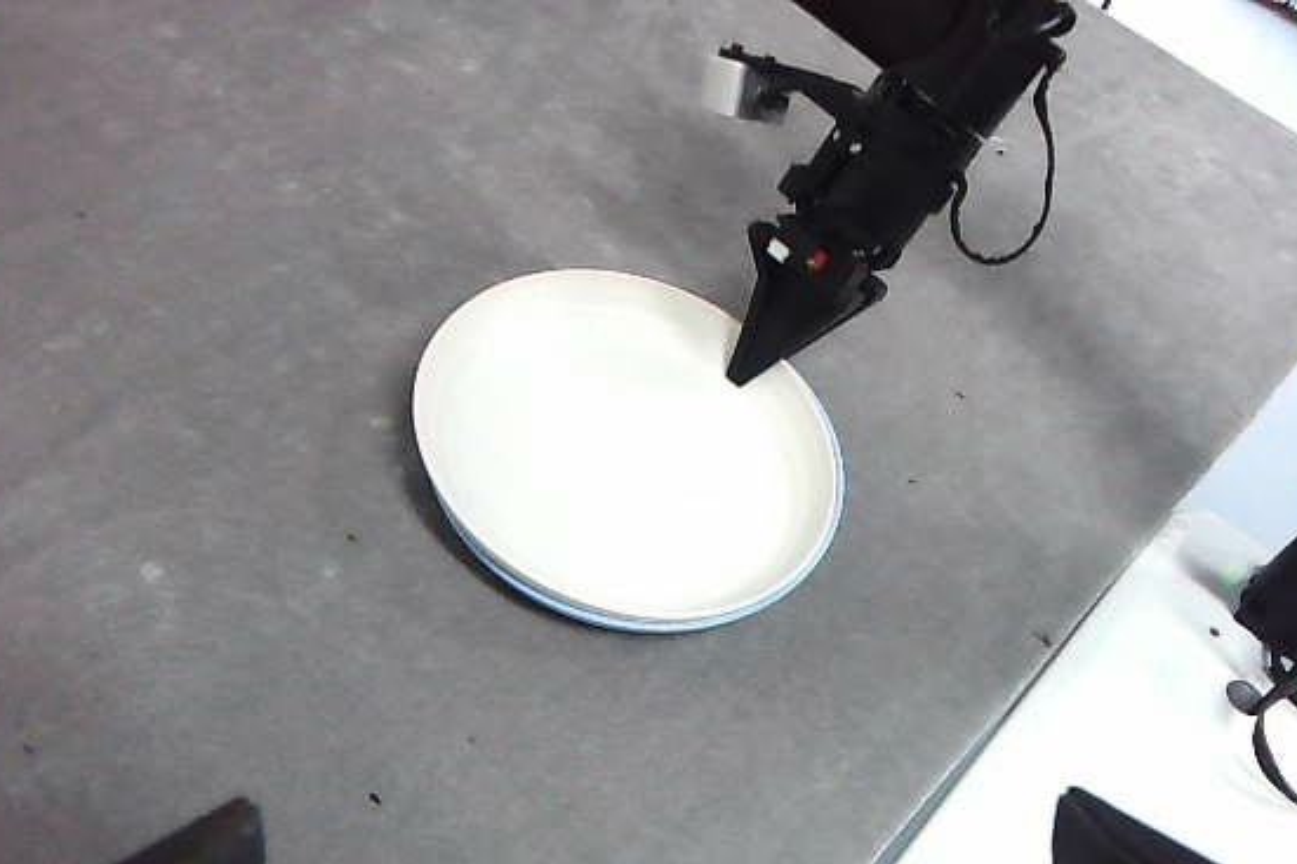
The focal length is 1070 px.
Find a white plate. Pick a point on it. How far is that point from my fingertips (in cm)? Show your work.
Where the fingertips would meet: at (671, 822), depth ≈ 12.3 cm
White plate: at (648, 495), depth ≈ 50.6 cm
Forward = object depth - fingertip depth = 50.6 - 12.3 = 38.3 cm
Right of the fingertips ≈ -0.8 cm
Down from the fingertips ≈ -6.3 cm
Straight-line distance = √(forward² + right² + down²) = √(38.3² + (-0.8)² + (-6.3)²) = 38.8 cm
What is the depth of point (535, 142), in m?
0.66
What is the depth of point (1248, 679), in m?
0.52
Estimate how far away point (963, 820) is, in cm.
45.7
